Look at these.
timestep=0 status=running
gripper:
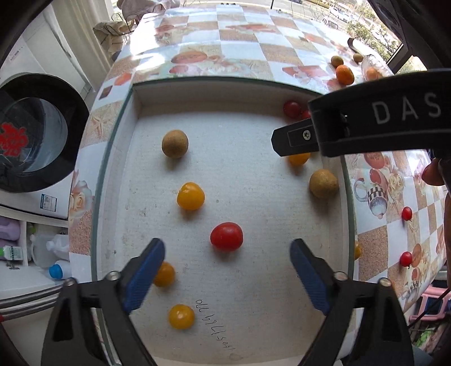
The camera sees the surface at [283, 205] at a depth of 5.9 in.
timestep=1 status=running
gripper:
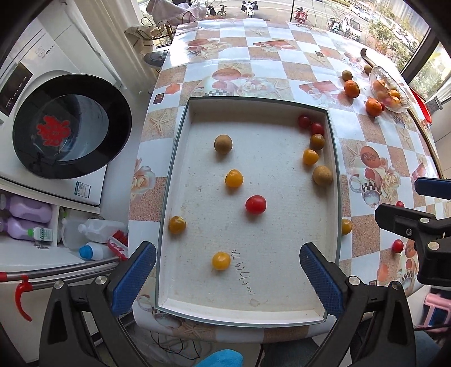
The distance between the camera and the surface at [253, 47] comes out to 11.6 in.
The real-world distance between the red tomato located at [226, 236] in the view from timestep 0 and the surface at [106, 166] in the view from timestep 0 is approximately 4.5 in.
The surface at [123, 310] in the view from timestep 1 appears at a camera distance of 2.2 in.
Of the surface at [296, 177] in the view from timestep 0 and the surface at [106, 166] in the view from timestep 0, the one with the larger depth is the surface at [296, 177] in the view from timestep 0.
